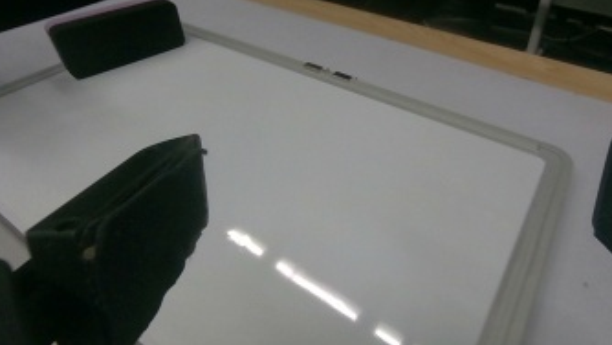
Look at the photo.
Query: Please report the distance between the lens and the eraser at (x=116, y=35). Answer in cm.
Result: 37.3 centimetres.
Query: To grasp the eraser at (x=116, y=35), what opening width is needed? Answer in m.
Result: 0.051 metres.
